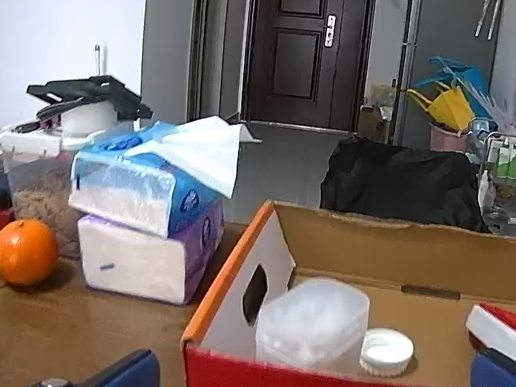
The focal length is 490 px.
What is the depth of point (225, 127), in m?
0.43
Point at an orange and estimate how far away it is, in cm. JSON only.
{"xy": [26, 244], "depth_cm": 37.4}
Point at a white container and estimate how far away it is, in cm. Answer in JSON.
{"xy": [313, 327], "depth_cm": 25.5}
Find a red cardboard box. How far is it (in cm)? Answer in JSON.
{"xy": [422, 276], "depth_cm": 45.9}
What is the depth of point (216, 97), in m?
3.87
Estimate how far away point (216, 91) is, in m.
3.82
